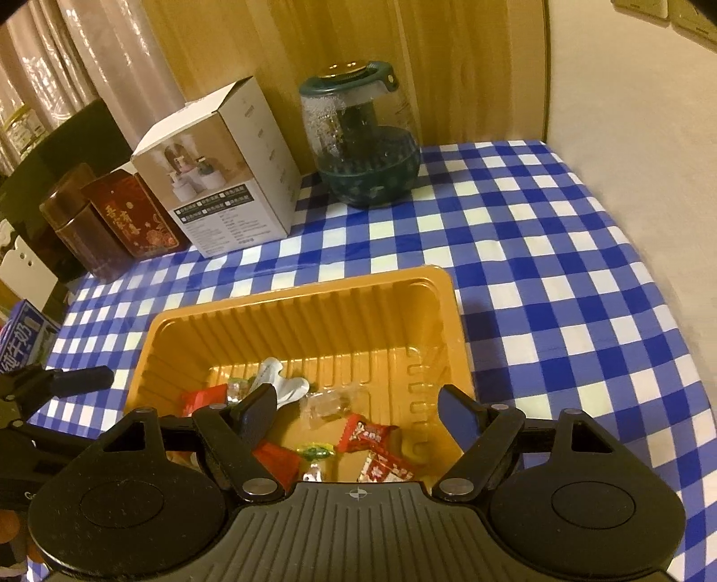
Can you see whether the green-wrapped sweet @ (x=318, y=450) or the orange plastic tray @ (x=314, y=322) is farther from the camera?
the orange plastic tray
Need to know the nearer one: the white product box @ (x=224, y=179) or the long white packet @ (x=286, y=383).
the long white packet
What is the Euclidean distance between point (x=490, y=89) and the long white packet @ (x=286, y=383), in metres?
0.450 metres
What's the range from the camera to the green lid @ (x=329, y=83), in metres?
0.282 metres
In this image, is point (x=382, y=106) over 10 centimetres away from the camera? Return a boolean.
true
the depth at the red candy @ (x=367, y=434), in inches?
8.8 inches
